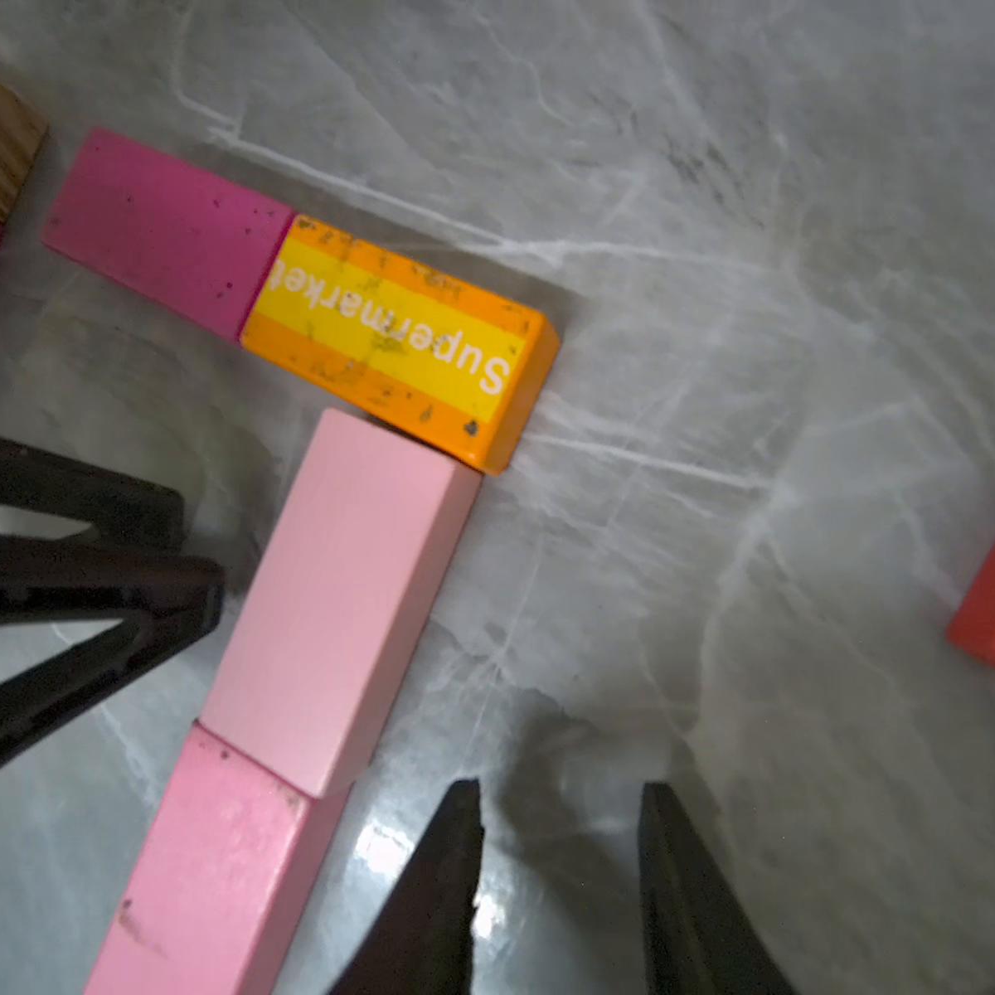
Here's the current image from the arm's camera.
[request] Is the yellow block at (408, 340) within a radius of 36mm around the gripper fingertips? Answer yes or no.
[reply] No
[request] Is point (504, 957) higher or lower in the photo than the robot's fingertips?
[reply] Lower
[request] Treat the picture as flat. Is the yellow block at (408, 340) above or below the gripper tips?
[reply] Above
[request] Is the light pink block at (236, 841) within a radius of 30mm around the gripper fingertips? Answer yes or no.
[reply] No
